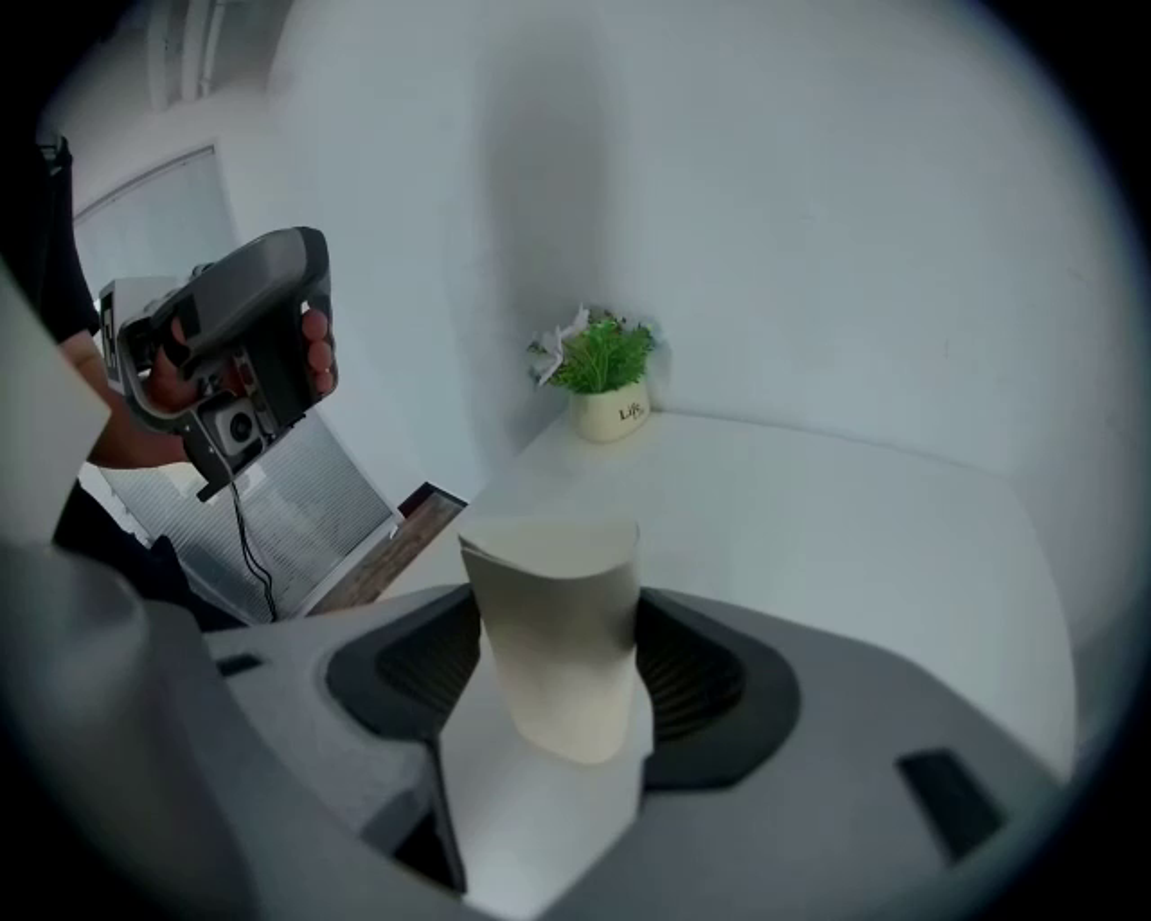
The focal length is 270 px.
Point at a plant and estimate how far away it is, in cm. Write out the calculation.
Location: (601, 353)
Edges: (534, 339), (645, 362)
Size in the image = sqrt((645 - 534)^2 + (362 - 339)^2) = 113 px
Real size: about 14.3 cm
Distance = focal length * real size / size in the image = 270 * 14.3 / 113 = 34.2 cm
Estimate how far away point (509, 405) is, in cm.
64.0
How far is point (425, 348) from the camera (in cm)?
68.8
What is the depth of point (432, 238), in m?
0.427
